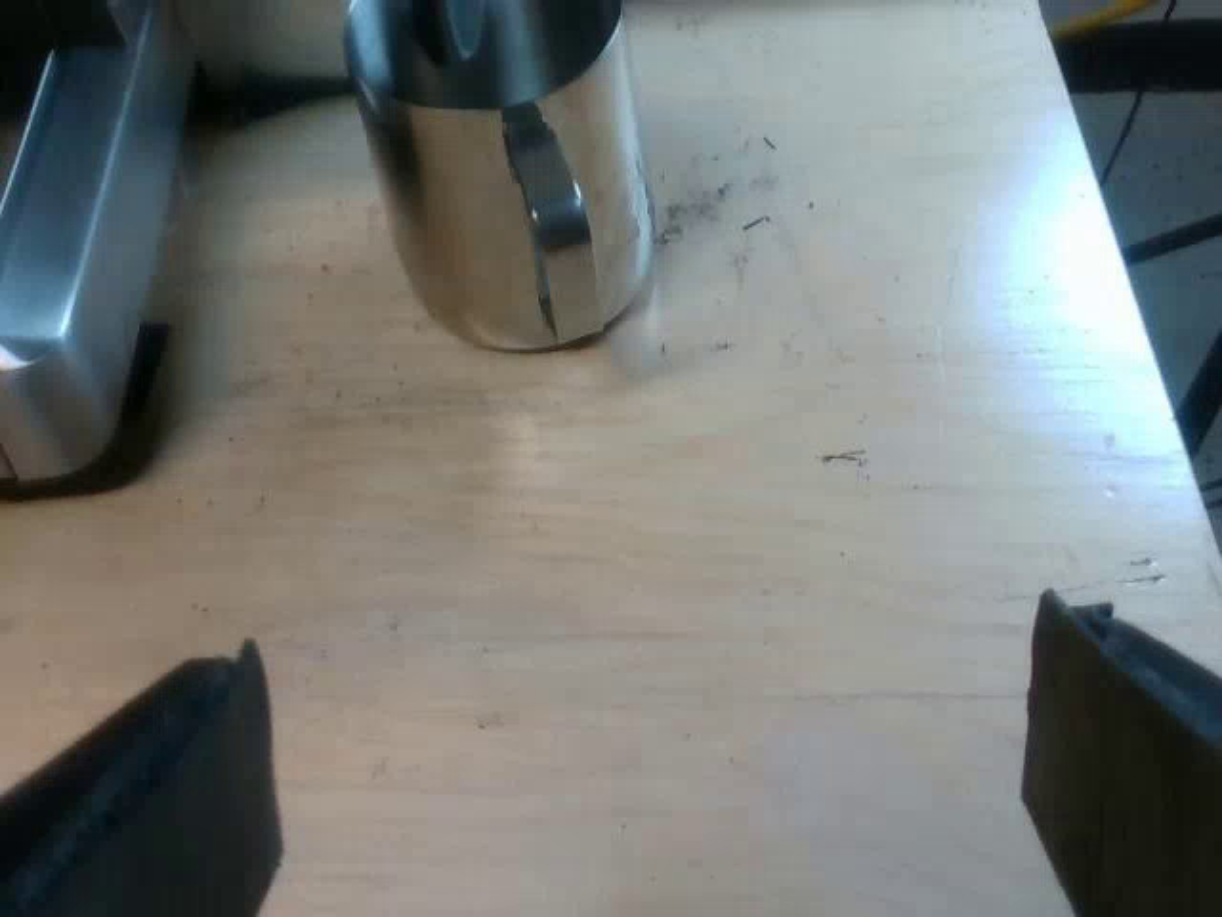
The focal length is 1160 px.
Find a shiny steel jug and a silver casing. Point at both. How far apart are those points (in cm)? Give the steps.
Shiny steel jug: pixel (505, 172), depth ≈ 28.8 cm
Silver casing: pixel (77, 230), depth ≈ 31.6 cm
Difference in the image plane ≈ 11.8 cm
Depth difference = 31.6 − 28.8 = 2.8 cm
Distance = √(difference in the image plane² + depth difference²) = √(11.8² + 2.8²) = 12.1 cm
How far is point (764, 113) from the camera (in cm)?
40.3
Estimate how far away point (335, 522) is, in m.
0.326
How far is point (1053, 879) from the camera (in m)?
0.260
